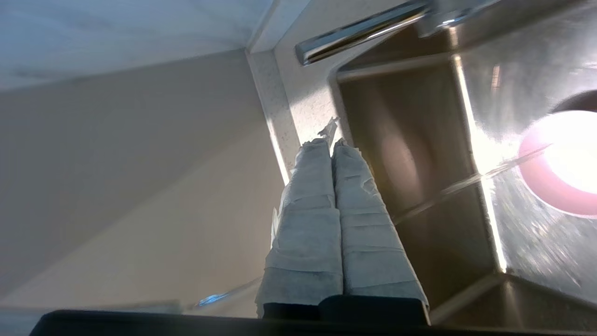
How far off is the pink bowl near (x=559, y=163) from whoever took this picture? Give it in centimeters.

roughly 35.9 centimeters

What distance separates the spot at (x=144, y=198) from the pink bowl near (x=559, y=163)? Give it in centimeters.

roughly 60.3 centimeters

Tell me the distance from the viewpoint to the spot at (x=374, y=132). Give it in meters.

roughly 0.435 meters

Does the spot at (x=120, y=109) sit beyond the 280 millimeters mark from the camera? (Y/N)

Y

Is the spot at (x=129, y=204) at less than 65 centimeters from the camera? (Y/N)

Y

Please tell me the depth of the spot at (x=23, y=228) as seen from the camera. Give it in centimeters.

roughly 45.5 centimeters

